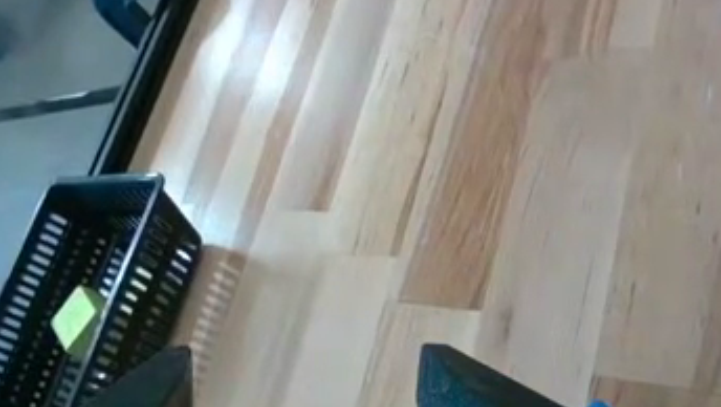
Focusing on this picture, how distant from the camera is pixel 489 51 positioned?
34.1 cm

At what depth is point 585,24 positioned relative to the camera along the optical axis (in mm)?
320

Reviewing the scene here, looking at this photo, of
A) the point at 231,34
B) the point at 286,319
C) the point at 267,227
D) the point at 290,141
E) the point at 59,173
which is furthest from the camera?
the point at 59,173

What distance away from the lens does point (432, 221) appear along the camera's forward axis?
30.8 centimetres

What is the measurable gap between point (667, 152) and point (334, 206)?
0.146m

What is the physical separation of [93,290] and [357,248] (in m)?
0.169

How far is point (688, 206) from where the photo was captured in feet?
0.840

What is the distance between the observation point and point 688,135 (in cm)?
27.0

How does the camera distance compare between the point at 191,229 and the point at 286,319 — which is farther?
the point at 191,229

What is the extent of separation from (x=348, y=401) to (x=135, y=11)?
402 mm

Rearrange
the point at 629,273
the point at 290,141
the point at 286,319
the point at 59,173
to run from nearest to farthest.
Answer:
the point at 629,273
the point at 286,319
the point at 290,141
the point at 59,173

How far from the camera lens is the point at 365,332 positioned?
29.7cm

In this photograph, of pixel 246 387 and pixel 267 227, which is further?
pixel 267 227

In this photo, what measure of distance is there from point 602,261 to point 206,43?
330 mm

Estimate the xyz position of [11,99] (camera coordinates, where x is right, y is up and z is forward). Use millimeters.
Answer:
(-1595, 482, 2944)

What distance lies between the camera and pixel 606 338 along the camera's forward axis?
24.6cm

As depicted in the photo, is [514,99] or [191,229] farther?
[191,229]

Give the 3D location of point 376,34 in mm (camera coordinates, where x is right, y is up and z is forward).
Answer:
(7, 93, 392)

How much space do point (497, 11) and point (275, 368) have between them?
0.202 m

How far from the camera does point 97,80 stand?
2579 millimetres

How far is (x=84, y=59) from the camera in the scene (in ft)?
8.938

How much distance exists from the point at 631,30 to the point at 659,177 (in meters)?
0.073

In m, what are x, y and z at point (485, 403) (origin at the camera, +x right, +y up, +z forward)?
(0.015, -0.024, 0.084)
